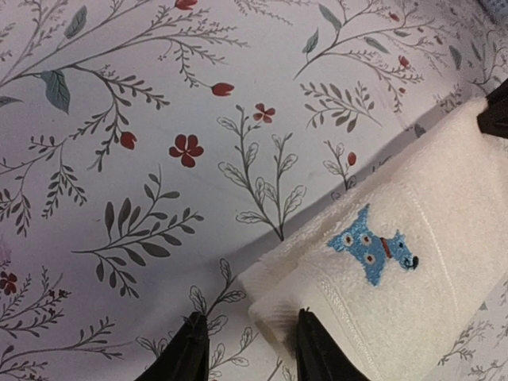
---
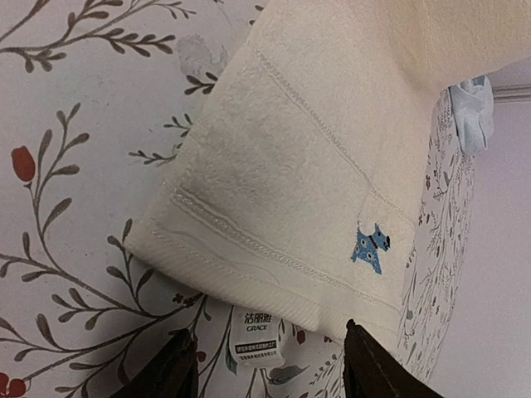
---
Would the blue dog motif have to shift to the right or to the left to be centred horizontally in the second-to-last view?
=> left
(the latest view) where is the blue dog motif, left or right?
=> right
